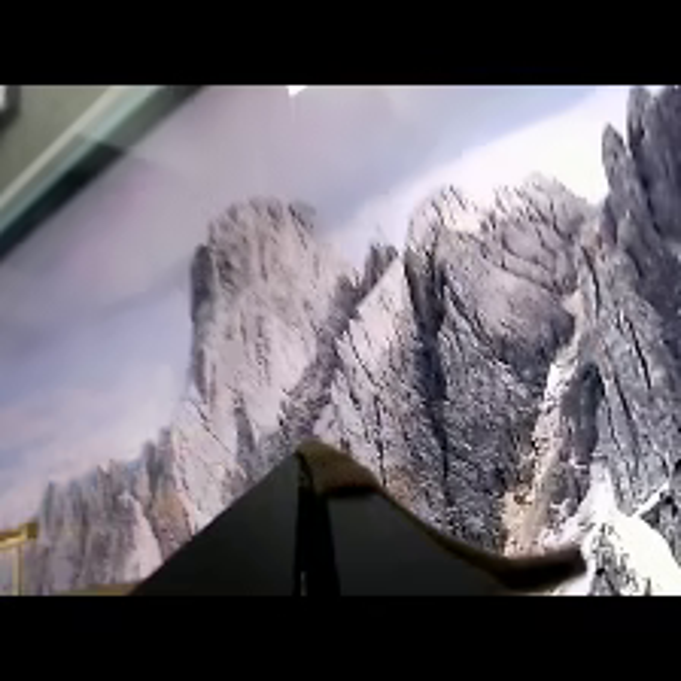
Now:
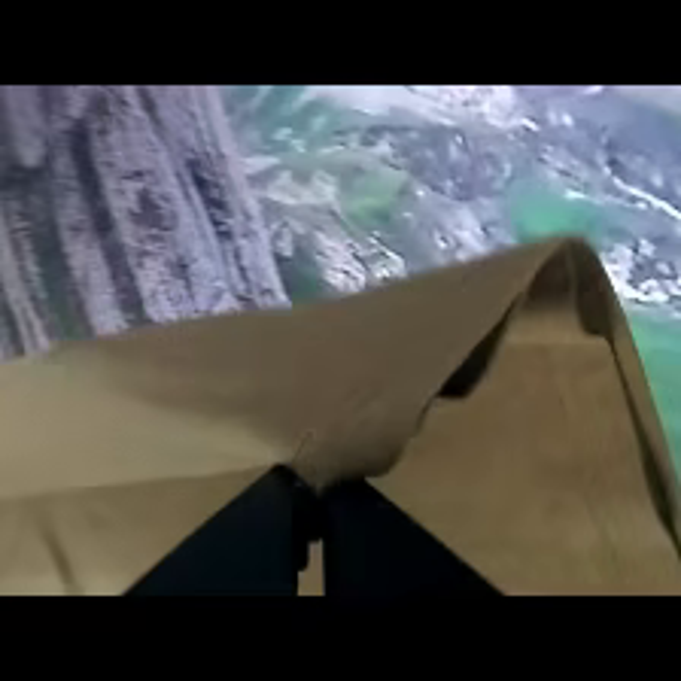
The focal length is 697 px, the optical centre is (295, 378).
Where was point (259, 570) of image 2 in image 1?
on the gripper
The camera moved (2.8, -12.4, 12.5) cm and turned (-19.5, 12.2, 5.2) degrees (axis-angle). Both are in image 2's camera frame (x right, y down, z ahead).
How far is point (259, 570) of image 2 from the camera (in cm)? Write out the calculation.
In image 1: it moves with the camera, so can't triangulate
Depth ≈ 12.8 cm
